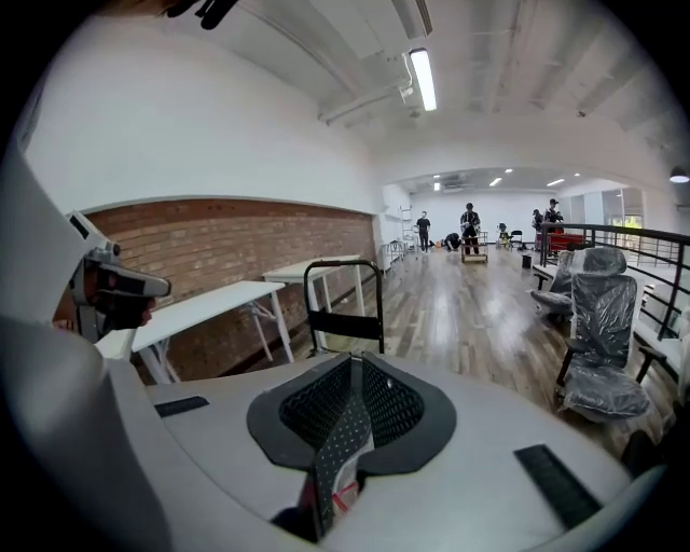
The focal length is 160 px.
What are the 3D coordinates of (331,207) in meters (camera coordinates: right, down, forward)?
(-0.284, -0.948, 2.170)

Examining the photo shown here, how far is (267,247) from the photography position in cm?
142.5

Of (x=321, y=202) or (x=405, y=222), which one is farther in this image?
(x=405, y=222)

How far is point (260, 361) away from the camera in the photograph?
4.168 feet

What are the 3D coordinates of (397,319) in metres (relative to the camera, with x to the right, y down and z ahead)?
(0.514, 0.504, 1.767)

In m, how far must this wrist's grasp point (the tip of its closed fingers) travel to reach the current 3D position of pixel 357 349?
1.384

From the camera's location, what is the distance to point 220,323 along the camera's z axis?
1026 mm

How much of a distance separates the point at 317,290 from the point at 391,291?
1.241m

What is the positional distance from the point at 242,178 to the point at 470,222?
15.088 feet

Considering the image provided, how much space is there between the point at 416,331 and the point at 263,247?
1.660 m

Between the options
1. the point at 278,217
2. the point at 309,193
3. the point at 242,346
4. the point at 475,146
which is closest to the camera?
the point at 242,346

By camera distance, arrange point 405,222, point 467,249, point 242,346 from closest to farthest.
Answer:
point 242,346
point 467,249
point 405,222

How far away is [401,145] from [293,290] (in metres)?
3.629

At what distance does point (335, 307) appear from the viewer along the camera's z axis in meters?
2.288

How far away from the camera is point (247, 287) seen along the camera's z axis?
0.964 meters

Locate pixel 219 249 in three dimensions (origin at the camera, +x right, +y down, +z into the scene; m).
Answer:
(-1.012, -0.196, 1.036)

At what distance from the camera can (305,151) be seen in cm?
159.7

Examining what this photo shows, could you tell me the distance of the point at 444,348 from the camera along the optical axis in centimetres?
116.7

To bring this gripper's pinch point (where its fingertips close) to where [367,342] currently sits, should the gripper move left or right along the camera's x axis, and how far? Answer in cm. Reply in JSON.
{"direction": "right", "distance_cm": 14.9}

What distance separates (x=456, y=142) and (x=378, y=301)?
3.695 m

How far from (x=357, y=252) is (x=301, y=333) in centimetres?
181.6

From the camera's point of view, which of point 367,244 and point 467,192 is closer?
point 367,244

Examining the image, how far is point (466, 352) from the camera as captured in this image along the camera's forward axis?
1068 mm

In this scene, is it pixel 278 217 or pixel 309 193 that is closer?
pixel 278 217

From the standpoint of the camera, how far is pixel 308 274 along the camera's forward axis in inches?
43.72

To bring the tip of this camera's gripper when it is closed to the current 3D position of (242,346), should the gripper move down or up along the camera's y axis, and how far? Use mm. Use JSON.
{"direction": "down", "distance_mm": 554}

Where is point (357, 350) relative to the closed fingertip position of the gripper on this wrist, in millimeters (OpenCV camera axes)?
(56, 609, 1237)
